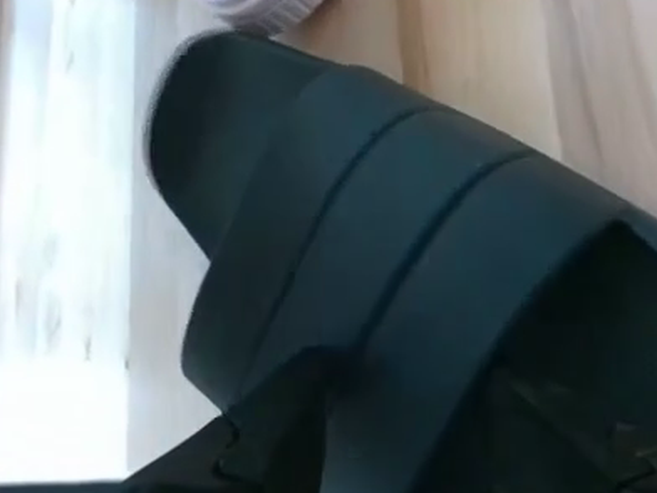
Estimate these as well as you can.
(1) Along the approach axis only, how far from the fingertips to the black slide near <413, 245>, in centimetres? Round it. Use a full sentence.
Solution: Along where the gripper points, the separation between its tips and the black slide near <413, 245> is 1 cm.
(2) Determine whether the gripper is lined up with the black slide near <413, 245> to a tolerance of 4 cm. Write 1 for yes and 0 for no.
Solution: 1
